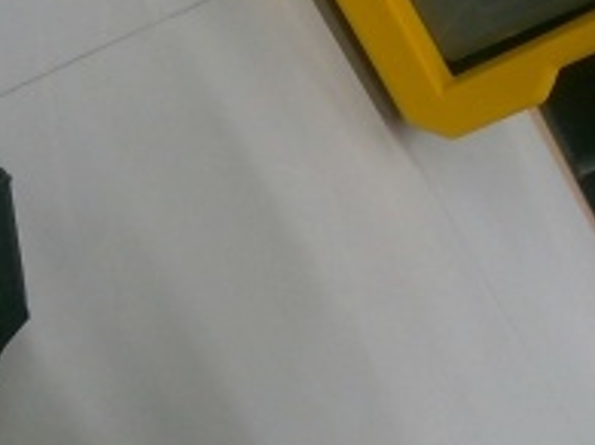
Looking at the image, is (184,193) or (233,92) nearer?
(184,193)

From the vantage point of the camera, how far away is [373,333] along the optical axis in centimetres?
18.7

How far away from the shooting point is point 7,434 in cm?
10.5

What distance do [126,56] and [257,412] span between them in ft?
0.274

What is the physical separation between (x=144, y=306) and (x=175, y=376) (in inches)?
0.59

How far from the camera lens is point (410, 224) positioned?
0.220 metres

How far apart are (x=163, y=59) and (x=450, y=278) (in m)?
0.128

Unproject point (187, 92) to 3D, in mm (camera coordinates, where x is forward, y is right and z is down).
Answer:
(157, -26, -31)

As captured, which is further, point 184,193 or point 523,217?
point 523,217

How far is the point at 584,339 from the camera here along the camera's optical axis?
0.315 metres

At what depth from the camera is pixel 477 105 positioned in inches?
8.12

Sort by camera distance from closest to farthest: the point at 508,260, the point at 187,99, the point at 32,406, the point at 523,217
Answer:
1. the point at 32,406
2. the point at 187,99
3. the point at 508,260
4. the point at 523,217

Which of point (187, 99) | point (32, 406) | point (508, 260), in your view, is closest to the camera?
point (32, 406)

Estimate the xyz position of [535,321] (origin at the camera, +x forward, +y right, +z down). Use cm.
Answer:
(27.5, 9.7, 4.0)

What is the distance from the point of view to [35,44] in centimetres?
12.8

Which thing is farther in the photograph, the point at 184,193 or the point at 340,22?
the point at 340,22

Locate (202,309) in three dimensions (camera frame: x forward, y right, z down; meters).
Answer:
(0.142, -0.020, 0.018)

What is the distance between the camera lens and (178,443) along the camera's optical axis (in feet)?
0.421

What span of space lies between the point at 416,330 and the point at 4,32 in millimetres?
141

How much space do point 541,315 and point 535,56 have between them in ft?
0.424

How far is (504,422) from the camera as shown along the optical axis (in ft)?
0.753

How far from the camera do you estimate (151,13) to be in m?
0.155
